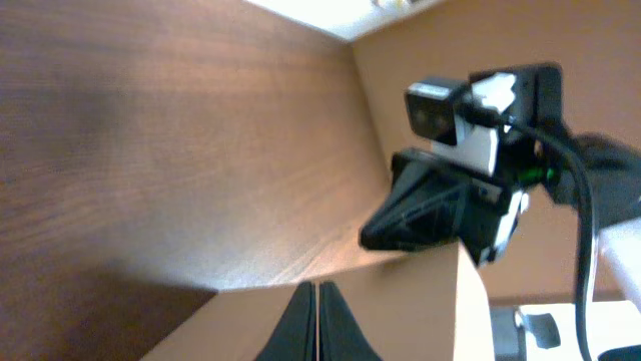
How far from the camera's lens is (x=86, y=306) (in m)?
0.224

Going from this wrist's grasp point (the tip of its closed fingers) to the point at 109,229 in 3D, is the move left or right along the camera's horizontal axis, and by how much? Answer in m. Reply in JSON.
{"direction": "left", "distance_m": 0.162}

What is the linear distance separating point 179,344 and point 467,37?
0.880m

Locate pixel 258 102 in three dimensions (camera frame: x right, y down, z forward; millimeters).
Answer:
(-88, -110, 459)

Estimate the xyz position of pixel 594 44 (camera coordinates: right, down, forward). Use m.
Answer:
(0.614, -0.306, 0.723)

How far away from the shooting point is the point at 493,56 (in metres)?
0.797

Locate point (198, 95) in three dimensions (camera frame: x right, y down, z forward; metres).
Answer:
(-0.137, -0.095, 0.362)

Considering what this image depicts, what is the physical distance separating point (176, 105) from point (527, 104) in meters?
0.326

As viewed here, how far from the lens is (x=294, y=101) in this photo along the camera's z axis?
55.0cm

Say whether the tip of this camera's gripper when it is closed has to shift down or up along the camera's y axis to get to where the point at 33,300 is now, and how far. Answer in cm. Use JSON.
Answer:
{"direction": "down", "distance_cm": 4.1}

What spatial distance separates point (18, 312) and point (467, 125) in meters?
0.311

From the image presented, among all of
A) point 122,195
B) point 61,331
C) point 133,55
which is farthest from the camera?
point 133,55

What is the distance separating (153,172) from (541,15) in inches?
34.77

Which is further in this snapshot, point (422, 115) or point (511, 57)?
point (511, 57)

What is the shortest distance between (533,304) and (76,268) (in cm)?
107.1

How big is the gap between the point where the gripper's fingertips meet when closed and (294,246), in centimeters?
36.5

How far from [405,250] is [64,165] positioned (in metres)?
0.254

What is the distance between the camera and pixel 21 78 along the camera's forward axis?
0.730 feet

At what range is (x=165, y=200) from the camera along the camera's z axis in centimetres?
29.7

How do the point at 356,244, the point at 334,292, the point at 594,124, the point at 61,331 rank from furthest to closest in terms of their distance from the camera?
the point at 594,124 → the point at 356,244 → the point at 61,331 → the point at 334,292

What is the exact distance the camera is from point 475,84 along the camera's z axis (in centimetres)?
22.2

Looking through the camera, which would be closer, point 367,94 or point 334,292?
point 334,292

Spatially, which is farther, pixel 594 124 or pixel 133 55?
pixel 594 124

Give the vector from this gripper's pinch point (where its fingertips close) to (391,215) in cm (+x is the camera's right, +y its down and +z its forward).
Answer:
(4.9, -1.0, 13.0)

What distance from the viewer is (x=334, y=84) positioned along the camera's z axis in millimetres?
722

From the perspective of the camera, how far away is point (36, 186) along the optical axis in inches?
8.50

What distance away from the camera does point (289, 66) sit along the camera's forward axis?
22.21 inches
